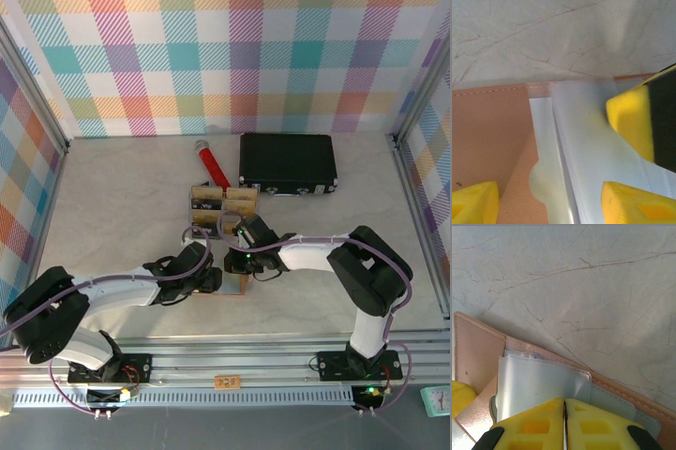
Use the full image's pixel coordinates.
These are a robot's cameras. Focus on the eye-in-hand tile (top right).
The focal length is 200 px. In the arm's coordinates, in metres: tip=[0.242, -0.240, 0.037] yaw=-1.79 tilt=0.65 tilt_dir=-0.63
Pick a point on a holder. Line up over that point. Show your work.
Holder: at (465, 142)
Spot straight below the gripper: (540, 185)
Error right in the picture: about -0.040 m
Error up in the picture: about 0.024 m
Picture right, in the arm's axes = (cos(yaw), sin(yaw)) = (cos(-1.79), sin(-1.79)) = (-0.217, -0.976)
Picture up, in the arm's axes = (-sin(yaw), cos(yaw)) = (0.976, -0.217)
Move = error right * picture right + error up * picture up = -0.040 * (-0.217, -0.976) + 0.024 * (0.976, -0.217) = (0.032, 0.034) m
New position = tip + move = (0.242, -0.240) + (0.032, 0.034) = (0.274, -0.206) m
Distance to move = sqrt(0.032^2 + 0.034^2) = 0.047 m
Lined up already (within 0.02 m)? 0.047 >= 0.02, so no
